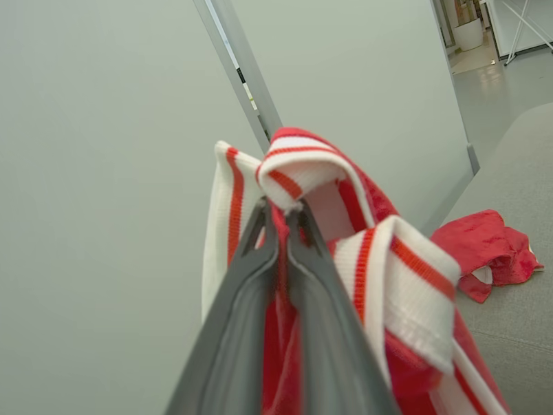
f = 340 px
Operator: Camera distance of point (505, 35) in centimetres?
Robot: 340 centimeters
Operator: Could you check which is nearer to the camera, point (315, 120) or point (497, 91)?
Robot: point (315, 120)
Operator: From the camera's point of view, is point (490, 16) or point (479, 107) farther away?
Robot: point (490, 16)
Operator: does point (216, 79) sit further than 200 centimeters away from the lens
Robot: nope
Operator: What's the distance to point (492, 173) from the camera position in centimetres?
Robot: 87 centimeters
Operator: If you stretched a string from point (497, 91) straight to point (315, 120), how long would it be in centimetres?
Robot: 278 centimeters
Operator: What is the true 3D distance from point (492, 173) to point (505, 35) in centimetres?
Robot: 360 centimeters
